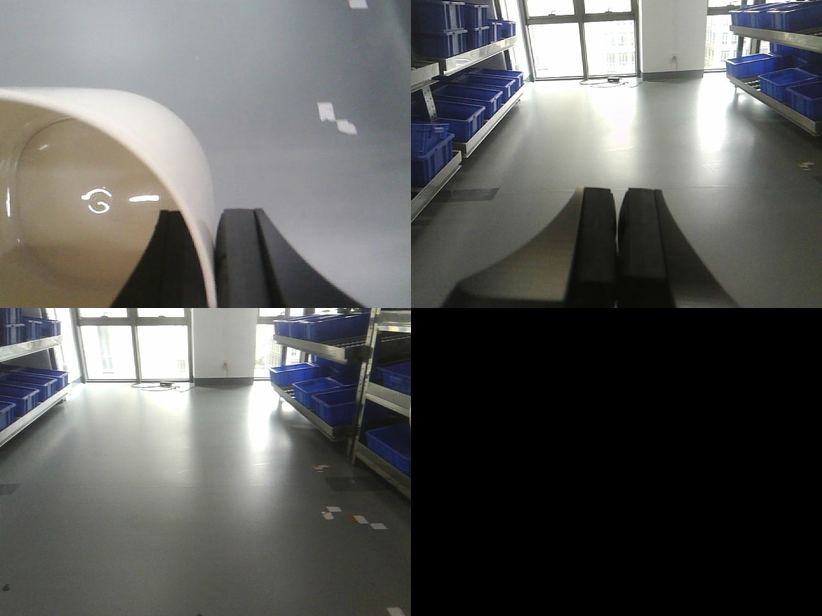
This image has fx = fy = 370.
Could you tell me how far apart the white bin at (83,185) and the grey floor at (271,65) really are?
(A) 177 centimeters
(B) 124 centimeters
B
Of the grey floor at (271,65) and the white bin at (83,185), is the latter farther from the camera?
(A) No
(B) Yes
A
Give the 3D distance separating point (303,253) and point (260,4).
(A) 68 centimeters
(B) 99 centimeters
B
